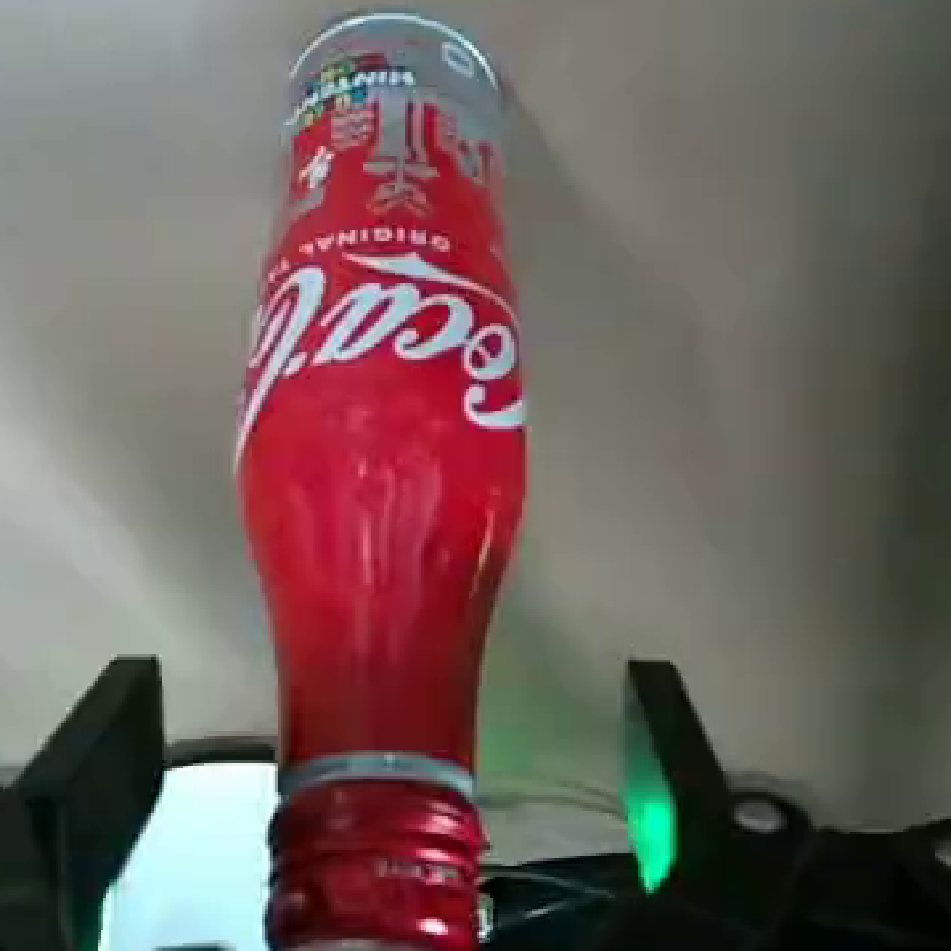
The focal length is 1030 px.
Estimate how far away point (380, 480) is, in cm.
15.2
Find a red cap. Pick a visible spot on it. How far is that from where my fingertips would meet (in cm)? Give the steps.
Where the fingertips would meet: pixel (397, 695), depth ≈ 15.6 cm
Red cap: pixel (374, 878), depth ≈ 12.5 cm
Ahead = object depth - fingertip depth = 12.5 - 15.6 = -3.1 cm
Right of the fingertips ≈ -0.1 cm
Down from the fingertips ≈ 1.3 cm
Straight-line distance = √(ahead² + right² + down²) = √((-3.1)² + (-0.1)² + 1.3²) = 3.4 cm
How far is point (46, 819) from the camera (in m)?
0.11
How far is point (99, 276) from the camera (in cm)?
29.3
